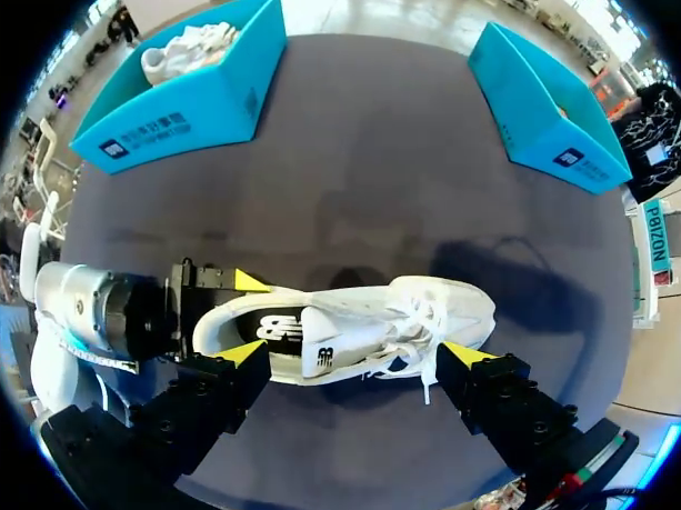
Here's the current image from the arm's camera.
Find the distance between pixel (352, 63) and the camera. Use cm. 32.1cm
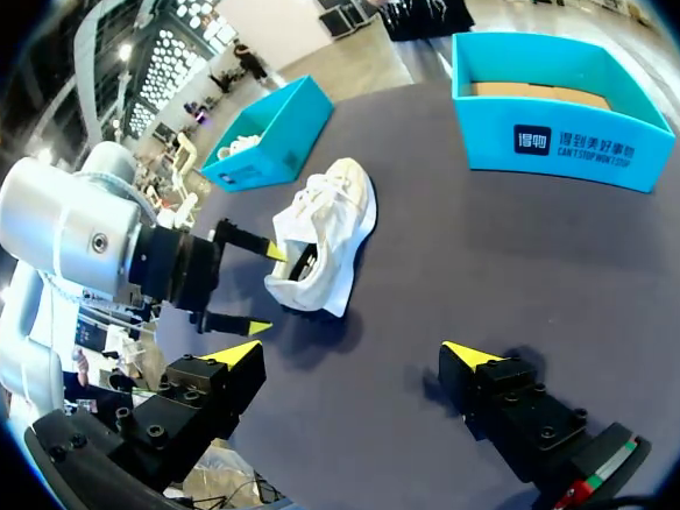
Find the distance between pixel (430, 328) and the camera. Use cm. 29.2cm
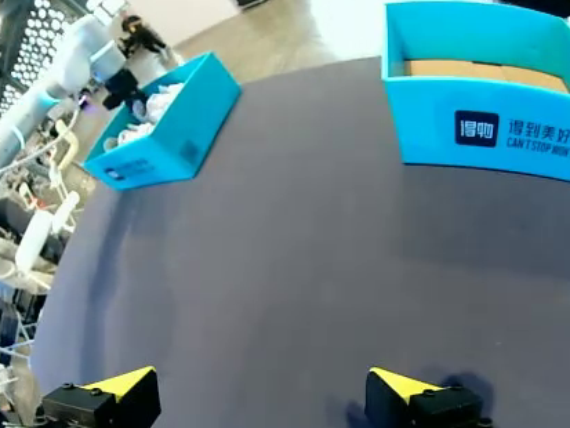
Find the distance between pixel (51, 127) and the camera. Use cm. 544.1cm
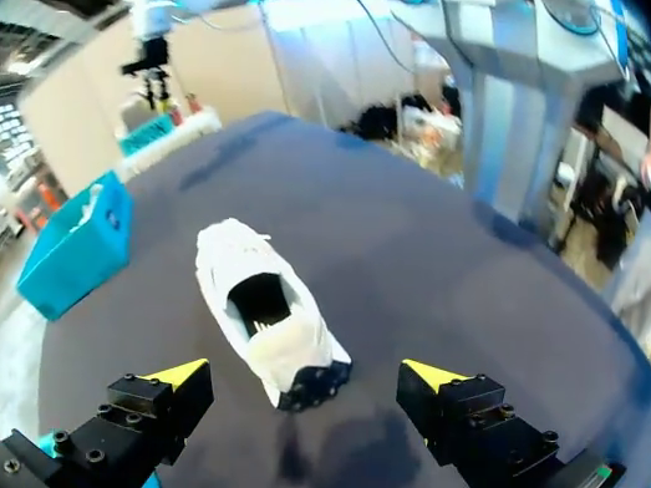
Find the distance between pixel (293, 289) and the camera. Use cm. 24.2cm
